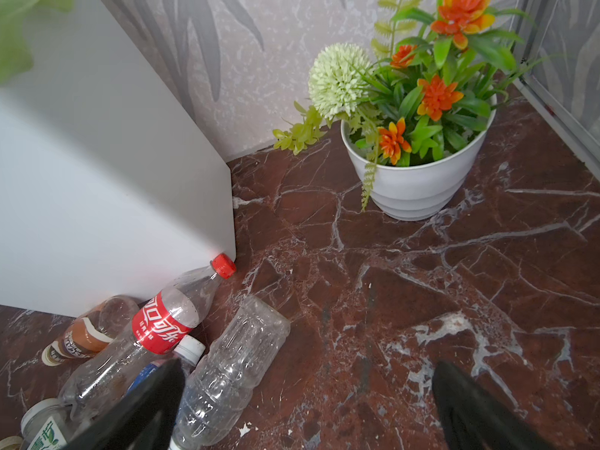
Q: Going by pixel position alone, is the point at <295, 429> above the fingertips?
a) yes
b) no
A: b
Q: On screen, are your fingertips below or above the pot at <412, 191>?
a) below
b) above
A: a
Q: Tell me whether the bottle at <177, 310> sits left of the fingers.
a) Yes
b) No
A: a
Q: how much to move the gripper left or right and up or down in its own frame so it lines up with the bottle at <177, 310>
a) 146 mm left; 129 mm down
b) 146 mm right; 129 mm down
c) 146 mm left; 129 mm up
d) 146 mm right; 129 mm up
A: a
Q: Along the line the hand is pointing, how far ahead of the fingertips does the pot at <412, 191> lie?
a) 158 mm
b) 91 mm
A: a
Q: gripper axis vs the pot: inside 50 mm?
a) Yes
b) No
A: b
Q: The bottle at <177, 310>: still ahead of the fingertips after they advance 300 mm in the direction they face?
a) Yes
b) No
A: b
